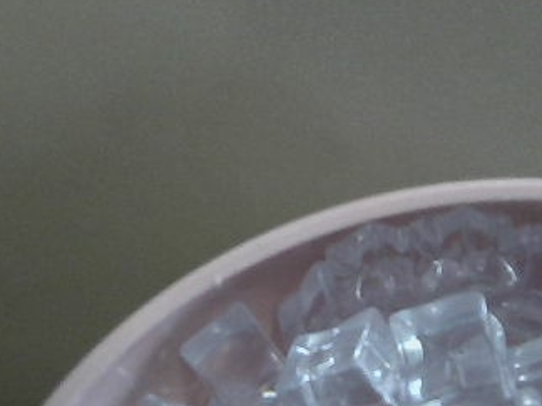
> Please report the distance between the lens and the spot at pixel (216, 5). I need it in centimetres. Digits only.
21.6
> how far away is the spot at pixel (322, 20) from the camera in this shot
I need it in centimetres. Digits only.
21.7
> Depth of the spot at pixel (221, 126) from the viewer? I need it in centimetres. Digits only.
22.2
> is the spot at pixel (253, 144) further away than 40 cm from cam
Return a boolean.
false
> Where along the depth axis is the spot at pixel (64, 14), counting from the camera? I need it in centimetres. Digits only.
21.6
